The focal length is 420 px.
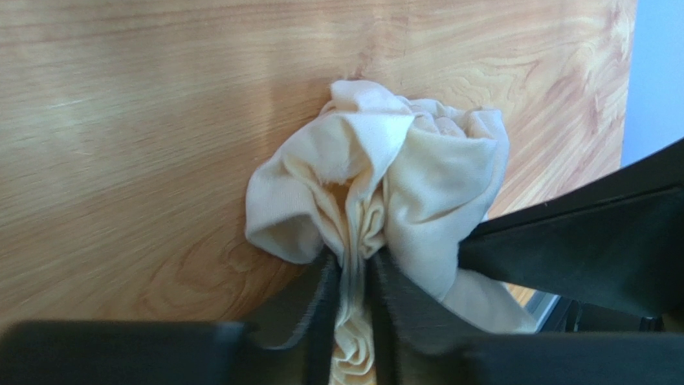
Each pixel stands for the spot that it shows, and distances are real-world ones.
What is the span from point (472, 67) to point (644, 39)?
45.4cm

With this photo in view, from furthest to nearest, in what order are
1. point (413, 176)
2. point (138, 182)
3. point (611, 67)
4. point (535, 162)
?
point (611, 67) → point (535, 162) → point (413, 176) → point (138, 182)

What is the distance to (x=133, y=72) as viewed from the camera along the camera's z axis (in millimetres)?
96

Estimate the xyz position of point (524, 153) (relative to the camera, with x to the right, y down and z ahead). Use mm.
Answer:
(124, -26, 281)

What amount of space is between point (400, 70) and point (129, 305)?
12.4 cm

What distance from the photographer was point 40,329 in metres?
0.034

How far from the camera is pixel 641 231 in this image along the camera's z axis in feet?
0.375

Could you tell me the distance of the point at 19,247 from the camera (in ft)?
0.279

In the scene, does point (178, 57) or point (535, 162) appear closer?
point (178, 57)

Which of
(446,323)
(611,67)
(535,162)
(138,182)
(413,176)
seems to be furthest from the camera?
(611,67)

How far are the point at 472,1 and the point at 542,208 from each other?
12.2 centimetres

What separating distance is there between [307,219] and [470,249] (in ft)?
0.181

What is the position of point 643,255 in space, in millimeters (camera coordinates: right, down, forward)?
(89, 19, 120)

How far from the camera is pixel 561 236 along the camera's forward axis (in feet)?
0.403

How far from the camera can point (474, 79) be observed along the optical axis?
0.212m

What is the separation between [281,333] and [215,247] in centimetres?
5.2

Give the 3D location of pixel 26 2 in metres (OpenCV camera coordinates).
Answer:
(-0.059, -0.036, 0.080)

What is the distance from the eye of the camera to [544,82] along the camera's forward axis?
0.288 meters

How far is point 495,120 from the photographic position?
154 millimetres

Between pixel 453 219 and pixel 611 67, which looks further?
pixel 611 67

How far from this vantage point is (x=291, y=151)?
11.9 centimetres

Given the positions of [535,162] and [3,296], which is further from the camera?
[535,162]

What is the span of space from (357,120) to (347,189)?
0.065 feet
